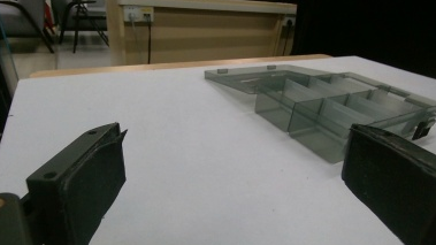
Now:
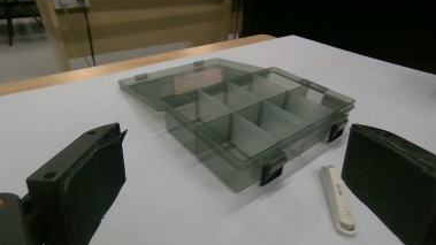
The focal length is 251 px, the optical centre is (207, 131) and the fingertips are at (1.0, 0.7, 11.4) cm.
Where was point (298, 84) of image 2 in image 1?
[377, 88]
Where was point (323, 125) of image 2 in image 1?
[413, 119]
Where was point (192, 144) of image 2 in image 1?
[286, 123]
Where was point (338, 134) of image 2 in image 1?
[424, 133]
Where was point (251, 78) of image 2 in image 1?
[330, 78]
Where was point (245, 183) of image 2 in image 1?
[340, 157]
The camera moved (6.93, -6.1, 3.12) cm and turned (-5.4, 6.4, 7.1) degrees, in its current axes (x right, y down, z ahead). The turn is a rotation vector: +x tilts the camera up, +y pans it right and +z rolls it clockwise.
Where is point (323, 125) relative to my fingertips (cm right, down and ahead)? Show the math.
In image 1: (413, 119)
Lens distortion: small
Without the rotation = (413, 119) rotated by (5.4, -6.4, -7.1) degrees = (368, 75)
Shift in y = 75 - 125 = -50 px
Pixels from centre = 75 - 131 = -56 px
Depth = (focal length * move down - pixels from centre * move ahead) / shift = (251 * (-6.1) - (-56) * 3.12) / (-50) = (-1531.1 - (-174.72)) / (-50) = -1356.38 / (-50) = 27.1 cm
Right of the camera = (x - centre x) * depth / focal length = (323 - 207) * 27.1 / 251 = 12.5 cm
Down from the camera = (y - centre y) * depth / focal length = (125 - 131) * 27.1 / 251 = -0.6 cm
Offset = (right, down, depth) - fingertips = (12.5, -0.6, 27.1) - (1.0, 0.7, 11.4) = (11.5, -1.3, 15.7) cm
If I closed now, would that point be between the fingertips? no
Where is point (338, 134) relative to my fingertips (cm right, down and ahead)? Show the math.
In image 1: (424, 133)
Lens distortion: small
Without the rotation = (424, 133) rotated by (5.4, -6.4, -7.1) degrees = (378, 87)
Shift in y = 87 - 134 = -47 px
Pixels from centre = 87 - 131 = -44 px
Depth = (focal length * move down - pixels from centre * move ahead) / shift = (251 * (-6.1) - (-44) * 3.12) / (-47) = (-1531.1 - (-137.28)) / (-47) = -1393.82 / (-47) = 29.7 cm
Right of the camera ≈ 15.8 cm
Down from the camera ≈ 0.3 cm
Offset = (right, down, depth) - fingertips = (15.8, 0.3, 29.7) - (1.0, 0.7, 11.4) = (14.8, -0.4, 18.3) cm
If I closed now, would that point be between the fingertips? no
